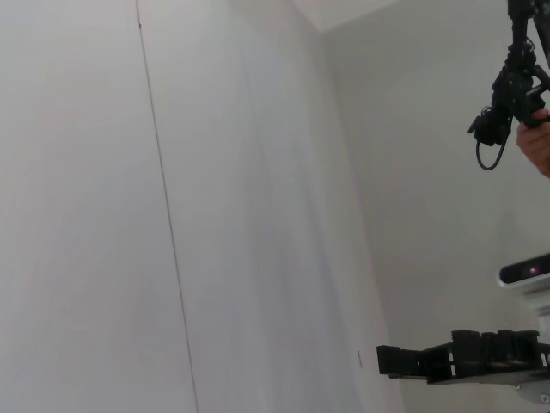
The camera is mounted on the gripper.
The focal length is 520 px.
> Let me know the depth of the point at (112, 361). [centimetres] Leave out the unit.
59.3
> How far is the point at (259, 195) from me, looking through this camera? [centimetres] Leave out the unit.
105.6
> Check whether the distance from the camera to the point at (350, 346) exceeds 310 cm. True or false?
false
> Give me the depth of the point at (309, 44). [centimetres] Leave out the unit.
168.9
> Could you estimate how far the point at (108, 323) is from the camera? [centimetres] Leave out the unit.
60.3
